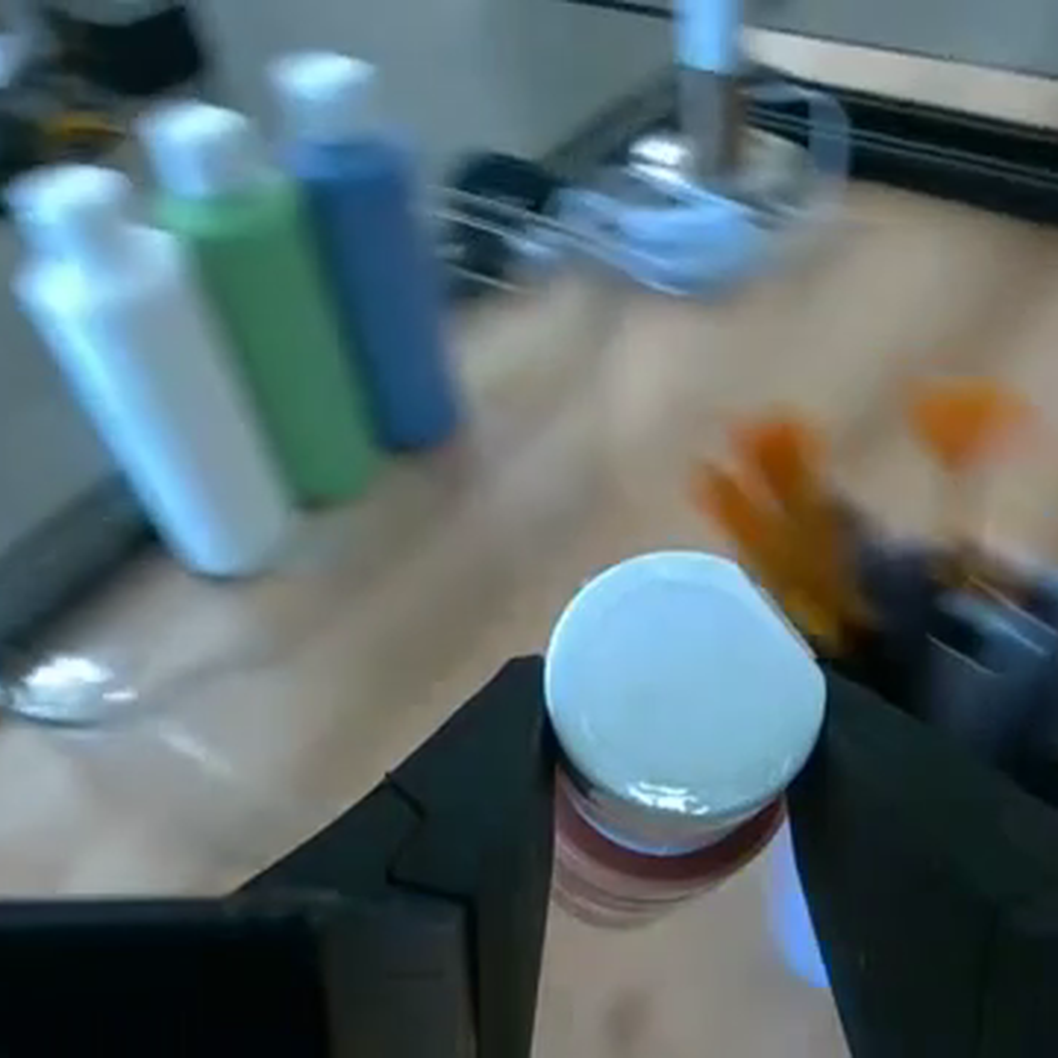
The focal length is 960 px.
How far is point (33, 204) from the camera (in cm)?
29.3
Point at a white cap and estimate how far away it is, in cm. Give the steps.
Position in the image: (321, 83)
Edge pixels: (277, 96), (371, 96)
Size in pixels = 371 − 277 = 94 px
Real size ≈ 3.3 cm
Distance = focal length × real size / size in pixels = 960 × 3.3 / 94 = 33.7 cm
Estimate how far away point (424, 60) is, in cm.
278.9
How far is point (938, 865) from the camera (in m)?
0.066
